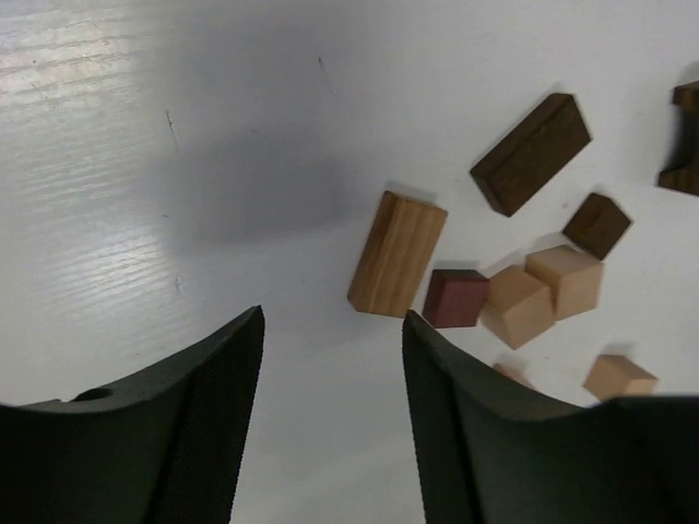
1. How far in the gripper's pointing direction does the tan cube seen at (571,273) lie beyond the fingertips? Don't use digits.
Six centimetres.
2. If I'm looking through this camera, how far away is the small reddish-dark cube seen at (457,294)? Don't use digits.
Twenty-three centimetres.
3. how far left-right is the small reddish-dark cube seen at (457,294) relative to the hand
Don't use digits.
Right by six centimetres.
